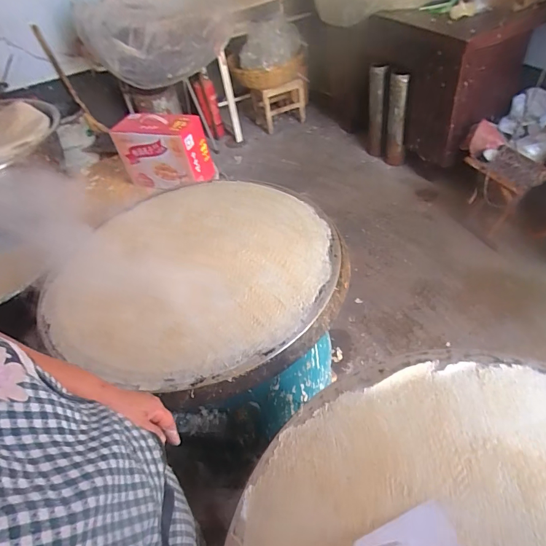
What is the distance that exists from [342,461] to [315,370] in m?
0.434

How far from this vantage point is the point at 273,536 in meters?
0.446

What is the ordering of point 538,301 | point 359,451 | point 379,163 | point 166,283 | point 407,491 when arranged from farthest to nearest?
point 379,163, point 538,301, point 166,283, point 359,451, point 407,491

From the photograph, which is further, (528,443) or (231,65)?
(231,65)

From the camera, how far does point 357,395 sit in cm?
55.6

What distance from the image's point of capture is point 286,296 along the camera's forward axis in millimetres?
747

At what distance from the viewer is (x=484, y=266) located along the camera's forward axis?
5.707 ft

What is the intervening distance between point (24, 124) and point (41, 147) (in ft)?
1.054

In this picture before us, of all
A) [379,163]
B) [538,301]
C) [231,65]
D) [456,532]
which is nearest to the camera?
[456,532]

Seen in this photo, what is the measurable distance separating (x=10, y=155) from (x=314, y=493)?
140.4 centimetres

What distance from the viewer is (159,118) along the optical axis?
4.586 feet

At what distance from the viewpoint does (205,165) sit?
4.830ft

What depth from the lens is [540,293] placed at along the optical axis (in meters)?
1.532

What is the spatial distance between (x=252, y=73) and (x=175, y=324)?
2317mm

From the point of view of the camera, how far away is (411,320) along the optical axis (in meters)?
1.520

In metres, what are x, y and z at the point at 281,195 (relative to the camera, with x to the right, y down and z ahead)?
(0.025, -0.187, 0.994)

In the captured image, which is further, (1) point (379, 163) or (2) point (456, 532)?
(1) point (379, 163)

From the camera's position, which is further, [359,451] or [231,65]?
[231,65]

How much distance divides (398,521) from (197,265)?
0.587 m

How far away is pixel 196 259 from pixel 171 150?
0.670 m

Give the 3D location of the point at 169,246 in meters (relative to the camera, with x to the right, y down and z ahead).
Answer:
(-0.221, -0.052, 0.881)

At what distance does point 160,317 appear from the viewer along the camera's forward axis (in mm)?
753

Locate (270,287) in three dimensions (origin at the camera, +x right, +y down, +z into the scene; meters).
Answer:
(-0.002, 0.032, 0.769)
